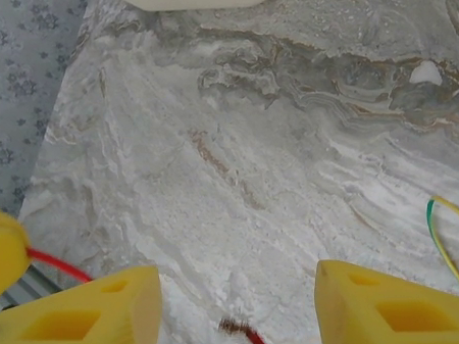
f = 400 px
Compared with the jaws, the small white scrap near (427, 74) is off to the right.
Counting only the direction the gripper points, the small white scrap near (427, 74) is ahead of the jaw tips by eight inches.
